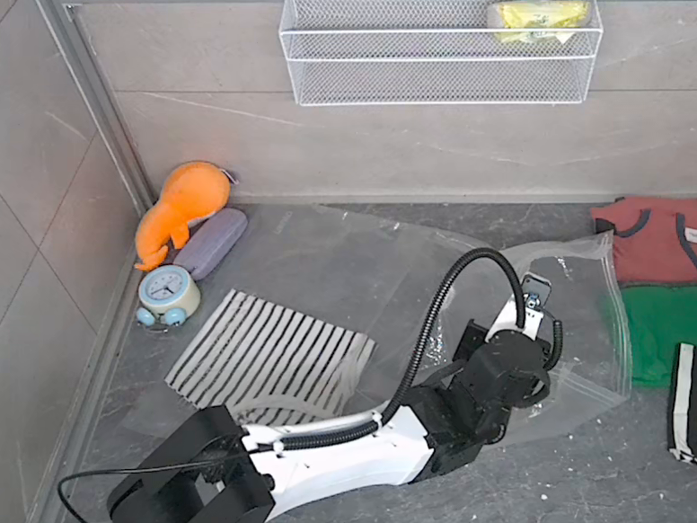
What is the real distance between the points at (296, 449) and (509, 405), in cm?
23.2
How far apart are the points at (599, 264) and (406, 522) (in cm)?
46.4
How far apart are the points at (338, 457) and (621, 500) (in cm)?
51.2
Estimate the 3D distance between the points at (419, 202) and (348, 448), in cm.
75.1
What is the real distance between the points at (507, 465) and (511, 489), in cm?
3.5
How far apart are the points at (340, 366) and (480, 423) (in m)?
0.403
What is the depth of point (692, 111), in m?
1.115
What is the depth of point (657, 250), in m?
1.134
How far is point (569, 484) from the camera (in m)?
0.890
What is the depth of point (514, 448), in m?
0.921
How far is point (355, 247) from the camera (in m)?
1.164
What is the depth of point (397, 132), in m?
1.158
